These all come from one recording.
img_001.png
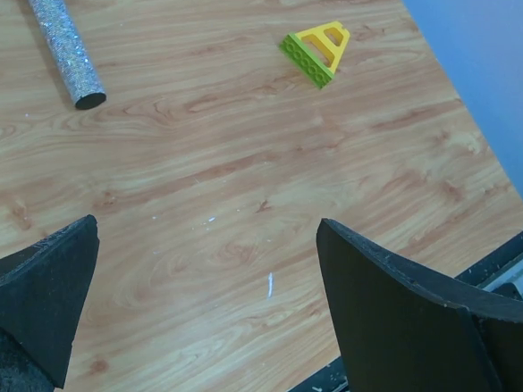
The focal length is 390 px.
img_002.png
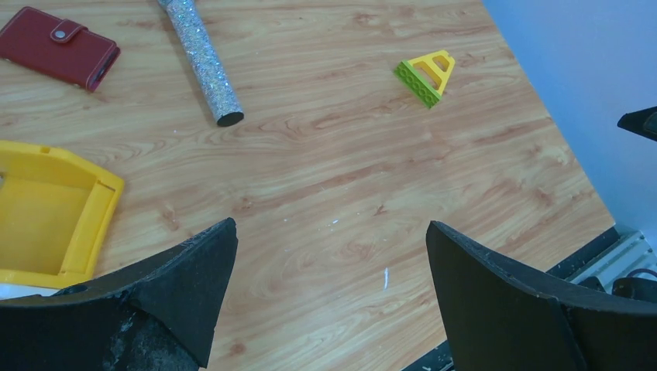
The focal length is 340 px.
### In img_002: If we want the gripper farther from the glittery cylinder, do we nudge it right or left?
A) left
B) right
B) right

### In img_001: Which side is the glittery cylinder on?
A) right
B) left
B) left

